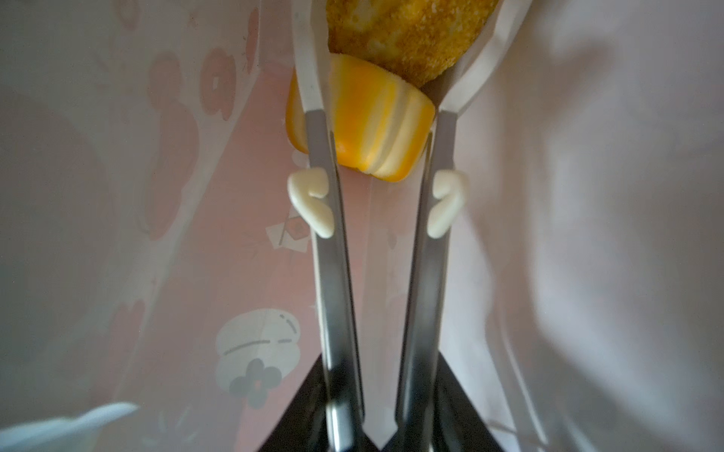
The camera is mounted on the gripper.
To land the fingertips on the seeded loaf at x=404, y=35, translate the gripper 0.016 m right, 0.109 m up and 0.102 m forward.
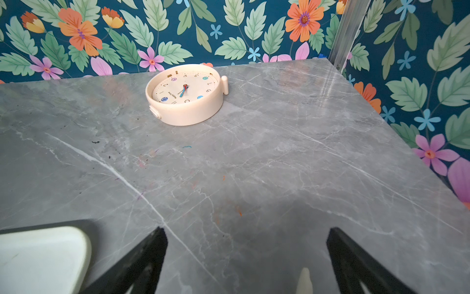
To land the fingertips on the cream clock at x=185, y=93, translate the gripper 0.096 m left, 0.032 m up and 0.216 m forward.
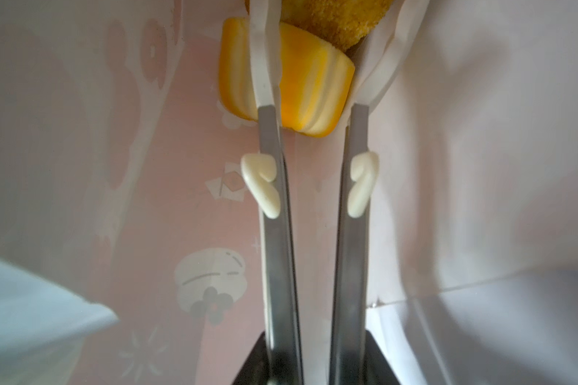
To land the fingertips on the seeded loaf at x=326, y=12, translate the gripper 0.010 m right, 0.117 m up and 0.123 m forward.
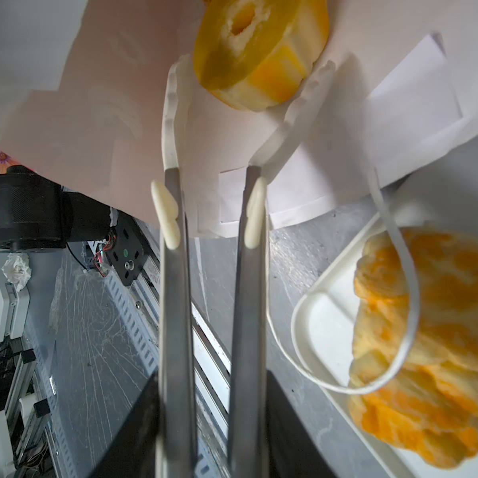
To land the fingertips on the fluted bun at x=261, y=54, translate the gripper 0.029 m right, 0.102 m up and 0.104 m forward.
